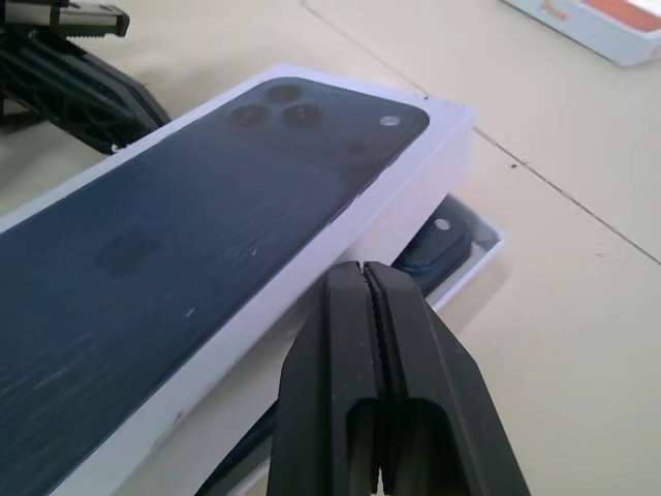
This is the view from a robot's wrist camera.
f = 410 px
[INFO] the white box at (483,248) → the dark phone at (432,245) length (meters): 0.028
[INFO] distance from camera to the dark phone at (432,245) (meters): 0.144
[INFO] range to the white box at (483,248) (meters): 0.159
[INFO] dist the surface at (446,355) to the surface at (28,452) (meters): 0.073
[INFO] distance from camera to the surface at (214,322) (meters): 0.084
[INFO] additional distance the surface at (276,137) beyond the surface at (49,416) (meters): 0.057
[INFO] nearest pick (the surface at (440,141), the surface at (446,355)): surface at (446,355)
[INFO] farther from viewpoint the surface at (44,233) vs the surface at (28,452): surface at (44,233)
